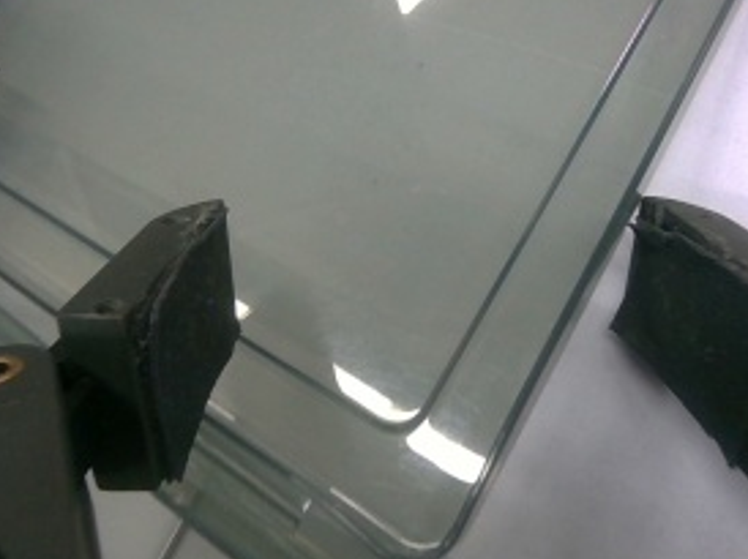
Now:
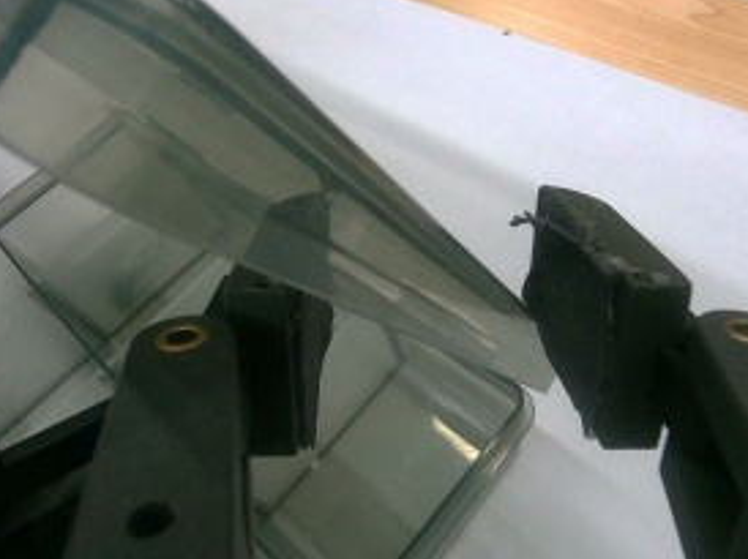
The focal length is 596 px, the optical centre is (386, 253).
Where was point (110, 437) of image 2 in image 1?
on the gripper
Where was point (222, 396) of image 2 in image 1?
on the gripper
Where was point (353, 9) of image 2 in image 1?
out of view
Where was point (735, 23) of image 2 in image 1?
out of view
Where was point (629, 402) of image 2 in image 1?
on the gripper
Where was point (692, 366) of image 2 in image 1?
on the gripper
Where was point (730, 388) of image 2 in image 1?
on the gripper
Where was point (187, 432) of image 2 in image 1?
on the gripper
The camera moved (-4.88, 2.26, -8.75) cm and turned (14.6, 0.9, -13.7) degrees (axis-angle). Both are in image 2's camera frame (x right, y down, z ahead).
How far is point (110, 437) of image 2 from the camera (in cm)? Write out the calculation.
In image 1: it moves with the camera, so can't triangulate
Depth by eye ≈ 5.9 cm
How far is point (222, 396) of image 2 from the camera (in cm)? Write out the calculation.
In image 1: it moves with the camera, so can't triangulate
Depth by eye ≈ 6.5 cm
